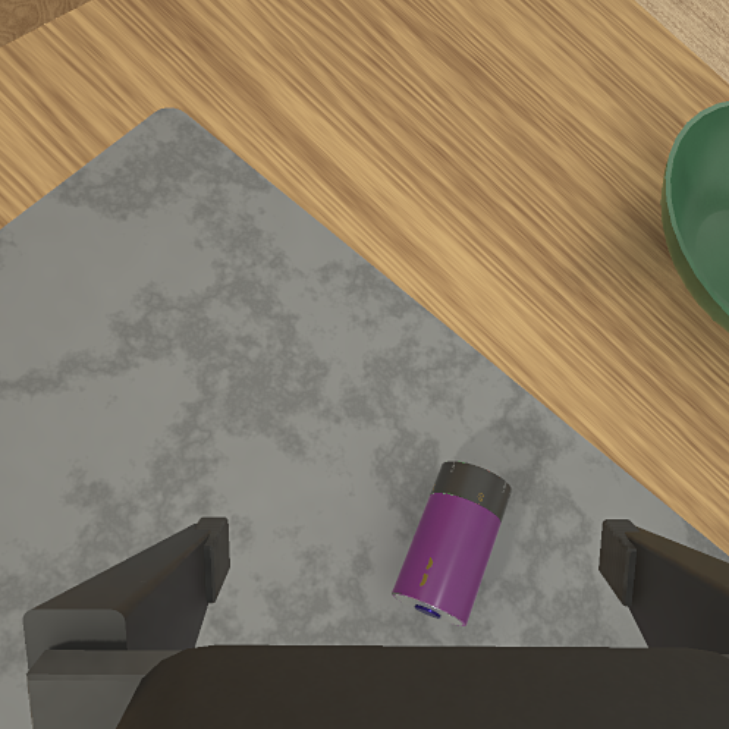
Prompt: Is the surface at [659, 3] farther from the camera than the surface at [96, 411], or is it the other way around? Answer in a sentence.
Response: Comparing the surface at [96, 411] and the surface at [659, 3], the more distant object is the surface at [659, 3].

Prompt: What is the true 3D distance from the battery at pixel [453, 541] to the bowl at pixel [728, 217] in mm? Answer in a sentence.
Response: From the battery at pixel [453, 541] to the bowl at pixel [728, 217] it is 285 millimeters.

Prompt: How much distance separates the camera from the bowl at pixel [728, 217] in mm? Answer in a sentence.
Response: Relative to the camera, the bowl at pixel [728, 217] sits at a depth of 406 millimeters.

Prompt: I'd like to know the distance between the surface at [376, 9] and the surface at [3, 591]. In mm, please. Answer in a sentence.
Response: The estimated distance from the surface at [3, 591] to the surface at [376, 9] is 367 millimeters.

